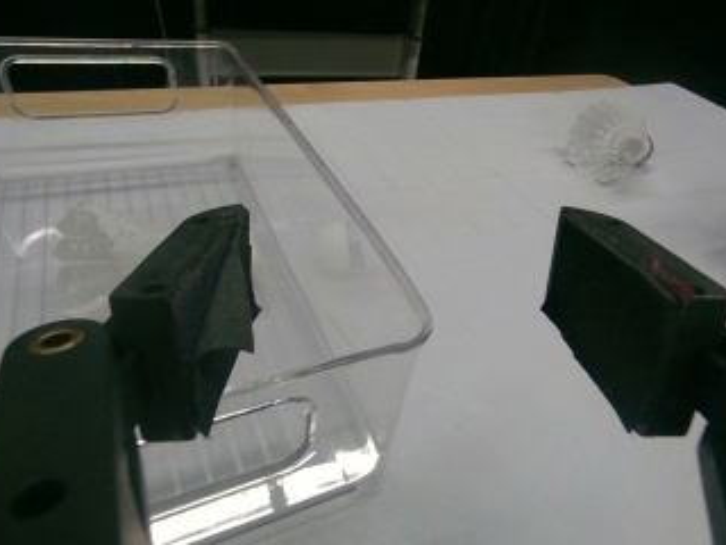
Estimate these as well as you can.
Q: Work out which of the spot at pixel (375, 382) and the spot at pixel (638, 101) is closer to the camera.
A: The spot at pixel (375, 382).
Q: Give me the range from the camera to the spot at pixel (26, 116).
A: 33.0 centimeters.
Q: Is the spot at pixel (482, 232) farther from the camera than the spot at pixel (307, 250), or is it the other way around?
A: The spot at pixel (482, 232).
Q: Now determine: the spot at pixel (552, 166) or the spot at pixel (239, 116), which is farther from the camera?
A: The spot at pixel (552, 166).
